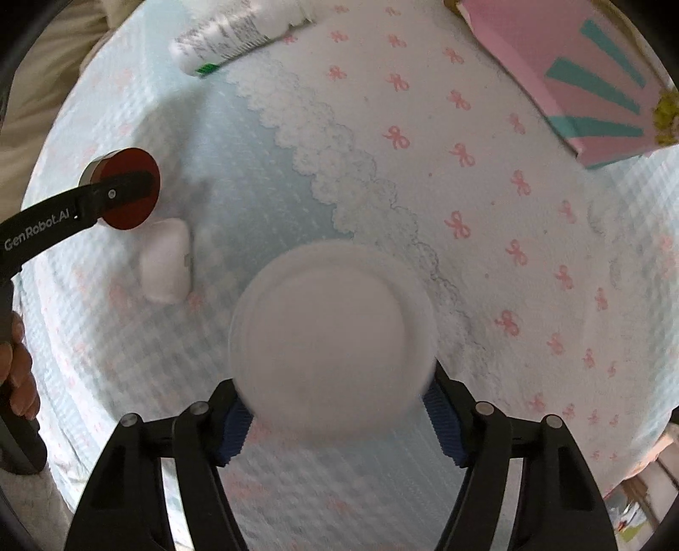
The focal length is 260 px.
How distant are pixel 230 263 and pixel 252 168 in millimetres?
56

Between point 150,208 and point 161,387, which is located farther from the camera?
point 161,387

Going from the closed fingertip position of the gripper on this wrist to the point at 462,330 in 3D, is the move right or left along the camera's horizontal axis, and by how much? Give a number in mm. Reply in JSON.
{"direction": "right", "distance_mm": 60}

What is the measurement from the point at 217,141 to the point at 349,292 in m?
0.13

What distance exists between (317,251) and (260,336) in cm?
4.1

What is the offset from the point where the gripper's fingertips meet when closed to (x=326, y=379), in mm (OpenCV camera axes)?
(-6, -3, -38)

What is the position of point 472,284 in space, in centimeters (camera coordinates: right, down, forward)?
(6.5, -0.3, 11.5)

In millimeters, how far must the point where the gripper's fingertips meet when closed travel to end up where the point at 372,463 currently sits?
78

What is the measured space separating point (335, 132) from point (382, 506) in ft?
0.82

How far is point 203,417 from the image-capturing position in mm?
69

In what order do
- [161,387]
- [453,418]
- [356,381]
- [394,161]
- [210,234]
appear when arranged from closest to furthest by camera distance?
[453,418] < [356,381] < [394,161] < [210,234] < [161,387]

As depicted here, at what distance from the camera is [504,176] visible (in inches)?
4.10

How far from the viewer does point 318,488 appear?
0.15 meters

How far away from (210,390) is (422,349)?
0.14 metres

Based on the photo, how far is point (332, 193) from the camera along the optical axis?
12.4cm

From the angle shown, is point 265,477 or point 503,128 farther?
point 265,477

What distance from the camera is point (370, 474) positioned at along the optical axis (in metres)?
0.14

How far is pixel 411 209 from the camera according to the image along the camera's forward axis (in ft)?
0.38

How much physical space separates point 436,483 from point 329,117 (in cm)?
23.8

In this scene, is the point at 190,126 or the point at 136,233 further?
the point at 136,233

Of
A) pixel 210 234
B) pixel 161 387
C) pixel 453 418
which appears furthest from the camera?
pixel 161 387

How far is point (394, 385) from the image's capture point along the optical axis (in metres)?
0.09

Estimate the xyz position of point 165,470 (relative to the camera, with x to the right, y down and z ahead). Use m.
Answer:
(-0.191, 0.198, 0.182)

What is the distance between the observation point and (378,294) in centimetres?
10.0

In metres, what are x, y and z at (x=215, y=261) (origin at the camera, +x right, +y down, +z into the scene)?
(-0.074, -0.017, 0.141)

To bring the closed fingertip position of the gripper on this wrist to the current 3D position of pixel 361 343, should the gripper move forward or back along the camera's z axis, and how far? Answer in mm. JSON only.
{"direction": "back", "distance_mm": 33}

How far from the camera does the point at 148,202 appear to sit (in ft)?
0.41
